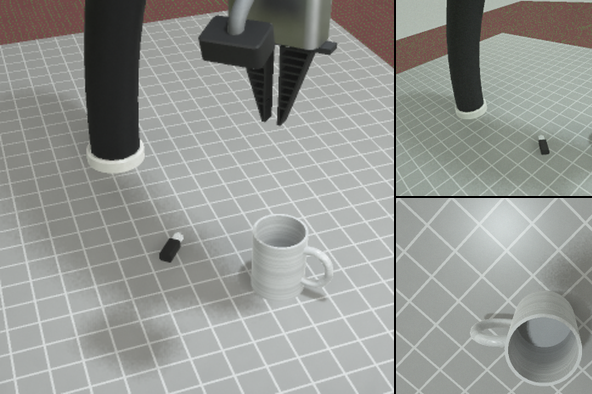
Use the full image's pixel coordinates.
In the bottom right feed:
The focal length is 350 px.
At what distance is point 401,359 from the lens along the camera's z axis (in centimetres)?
40.7

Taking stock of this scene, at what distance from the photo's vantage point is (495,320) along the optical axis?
1.157 ft

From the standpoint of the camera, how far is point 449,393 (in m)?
0.41

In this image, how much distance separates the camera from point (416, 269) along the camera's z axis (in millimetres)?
378

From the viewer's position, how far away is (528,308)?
308mm

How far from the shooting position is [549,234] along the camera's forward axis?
348 millimetres
